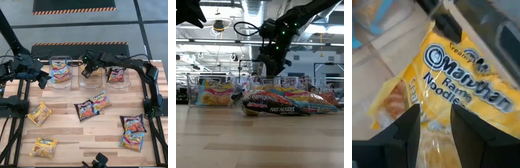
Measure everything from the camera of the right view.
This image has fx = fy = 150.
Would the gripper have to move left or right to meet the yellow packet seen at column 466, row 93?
Confirmed: right.

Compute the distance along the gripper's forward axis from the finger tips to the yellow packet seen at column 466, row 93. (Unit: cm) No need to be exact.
The yellow packet seen at column 466, row 93 is 3 centimetres ahead.

